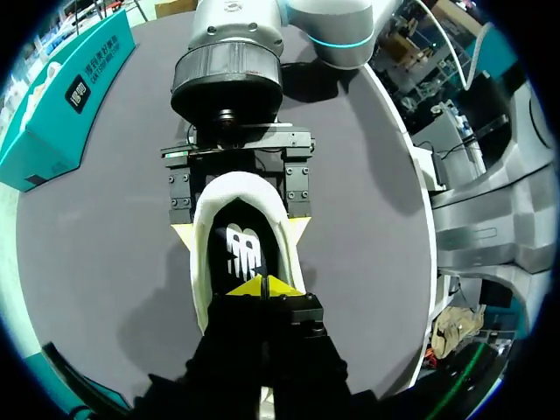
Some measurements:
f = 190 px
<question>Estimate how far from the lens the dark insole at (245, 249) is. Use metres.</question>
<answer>around 0.152 m</answer>
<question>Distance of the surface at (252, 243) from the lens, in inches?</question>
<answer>around 6.1 in</answer>
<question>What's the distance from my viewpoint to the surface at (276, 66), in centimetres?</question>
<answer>around 7.9 cm</answer>
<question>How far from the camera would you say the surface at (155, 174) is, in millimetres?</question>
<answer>around 193 mm</answer>
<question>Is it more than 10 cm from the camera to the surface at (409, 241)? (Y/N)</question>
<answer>Y</answer>
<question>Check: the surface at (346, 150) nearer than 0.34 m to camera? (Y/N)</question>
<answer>Y</answer>
